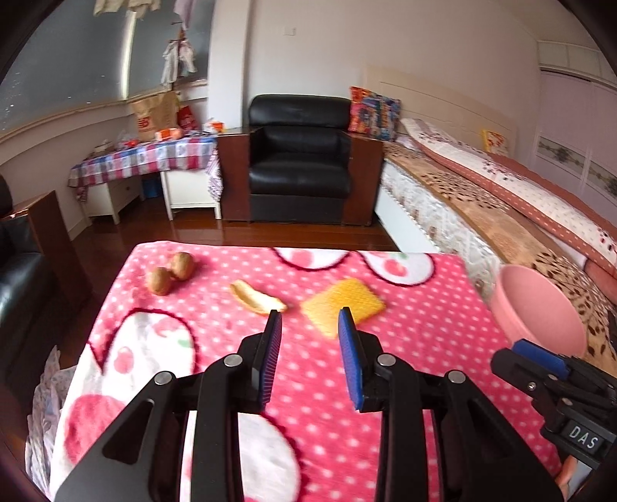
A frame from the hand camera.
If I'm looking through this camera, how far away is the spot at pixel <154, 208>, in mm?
The camera is 1545 millimetres from the spot at pixel <154, 208>.

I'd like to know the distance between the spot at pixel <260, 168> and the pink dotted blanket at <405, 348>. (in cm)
Looks like 119.3 centimetres.

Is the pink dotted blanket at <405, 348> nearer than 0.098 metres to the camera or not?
No

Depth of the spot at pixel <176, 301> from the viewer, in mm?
247 millimetres.

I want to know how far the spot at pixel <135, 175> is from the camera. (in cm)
It's about 114.4 centimetres away.

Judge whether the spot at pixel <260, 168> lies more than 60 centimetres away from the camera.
Yes

